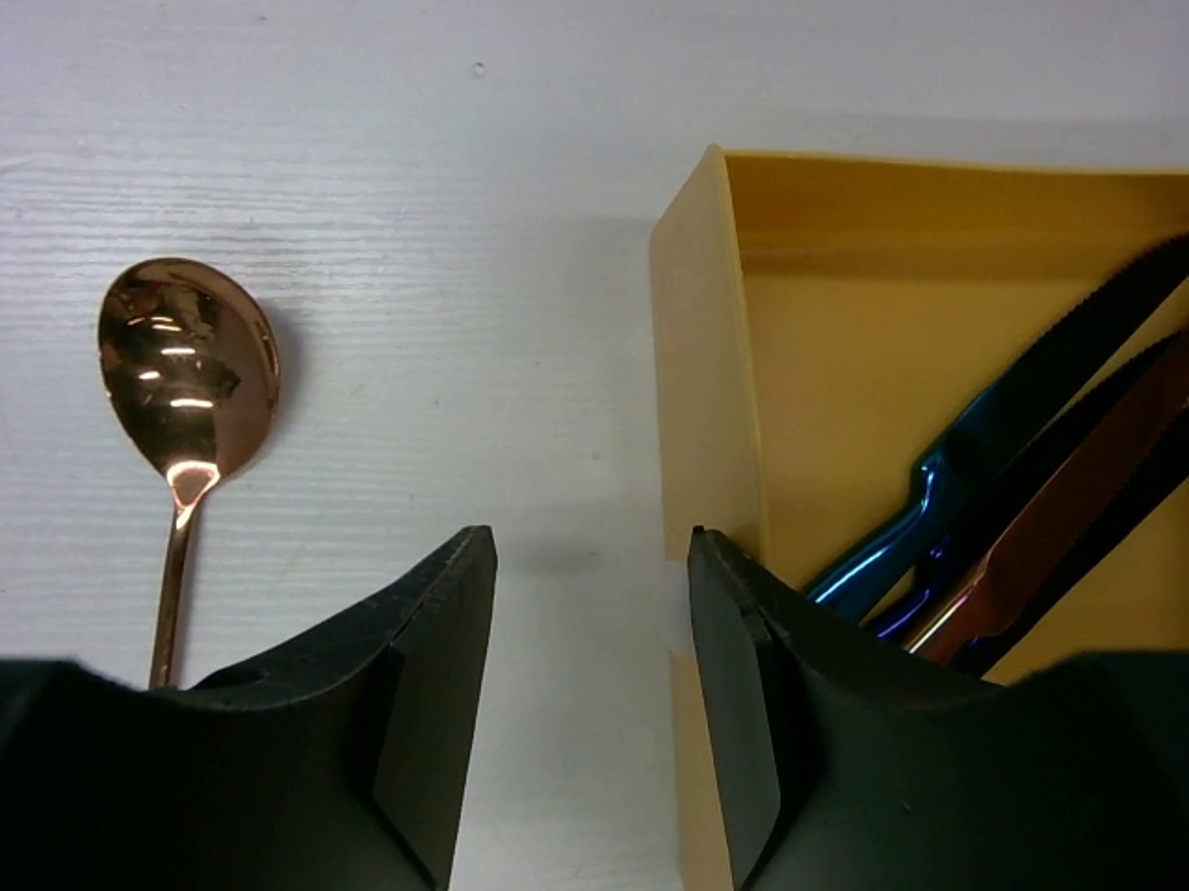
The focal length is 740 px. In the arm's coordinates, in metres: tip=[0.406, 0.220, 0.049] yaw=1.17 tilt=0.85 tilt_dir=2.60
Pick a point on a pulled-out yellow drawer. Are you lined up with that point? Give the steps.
Pulled-out yellow drawer: at (705, 372)
Going straight down, the gripper lands at: (564, 518)
Gap right in the image ≈ 0.029 m
Gap up in the image ≈ 0.036 m
Image right, in the arm's axes = (cos(yaw), sin(yaw)) = (cos(1.17), sin(1.17)) = (0.390, 0.921)
Image up, in the arm's axes = (-sin(yaw), cos(yaw)) = (-0.921, 0.390)
Move = gap right × image right + gap up × image up = 0.029 × (0.390, 0.921) + 0.036 × (-0.921, 0.390) = (-0.022, 0.041) m
New position = tip + move = (0.406, 0.220) + (-0.022, 0.041) = (0.384, 0.261) m
Length of the move = √((-0.022)² + 0.041²) = 0.047 m
Lined up (within 0.02 m)? 0.047 ≥ 0.02, so no
